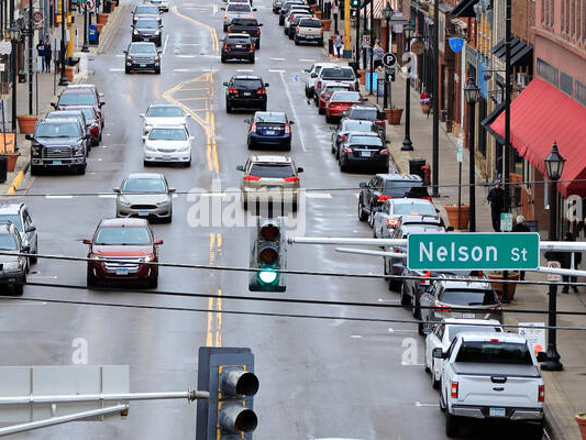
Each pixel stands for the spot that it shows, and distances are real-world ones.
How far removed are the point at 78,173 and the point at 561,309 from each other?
23418 mm

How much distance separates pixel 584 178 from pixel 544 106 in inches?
390

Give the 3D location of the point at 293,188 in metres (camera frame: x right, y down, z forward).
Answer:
(0.00, -0.90, 58.23)

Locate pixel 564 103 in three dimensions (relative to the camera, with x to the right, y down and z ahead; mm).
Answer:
(7358, -3141, 55291)

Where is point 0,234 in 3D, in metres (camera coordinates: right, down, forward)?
(-6.73, 0.34, 46.61)

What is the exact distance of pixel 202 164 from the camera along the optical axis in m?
68.3

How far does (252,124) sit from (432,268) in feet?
164

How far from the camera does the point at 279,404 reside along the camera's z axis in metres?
37.3

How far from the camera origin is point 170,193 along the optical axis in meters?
54.6

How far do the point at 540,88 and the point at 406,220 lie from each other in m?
12.5

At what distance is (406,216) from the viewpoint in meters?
49.5

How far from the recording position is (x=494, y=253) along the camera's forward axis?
21.7 metres

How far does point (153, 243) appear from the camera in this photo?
4809 centimetres

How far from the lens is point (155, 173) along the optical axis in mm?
61618

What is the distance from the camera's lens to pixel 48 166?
66.5 m

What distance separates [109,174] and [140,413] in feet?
97.9

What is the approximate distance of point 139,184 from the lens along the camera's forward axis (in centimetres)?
5632
